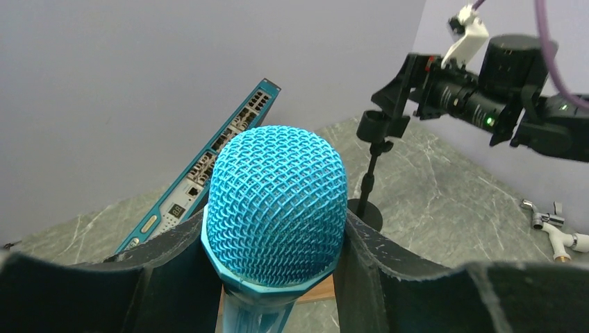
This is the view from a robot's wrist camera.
**Question:** Pixel (444, 60): more than 220 mm from the lens or not? Answer yes or no.
**Answer:** yes

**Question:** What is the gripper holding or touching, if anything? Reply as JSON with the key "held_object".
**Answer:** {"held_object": "blue microphone"}

**Question:** What's the camera's distance to the blue microphone near (276, 201) in mm?
**Answer:** 81 mm

**Question:** Give me the range from the camera to pixel (258, 257). I need it in mm.
**Answer:** 84 mm

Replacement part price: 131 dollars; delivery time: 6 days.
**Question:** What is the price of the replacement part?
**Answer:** 131 dollars

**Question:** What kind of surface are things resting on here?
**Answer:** They are on a grey surface with a stone-like, veined pattern.

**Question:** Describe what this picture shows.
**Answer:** A blue microphone with a textured head is up close between dark gripper fingers, with a blue-edged level-like tool behind it, a black robotic arm on the right and a small tap on a grey surface.

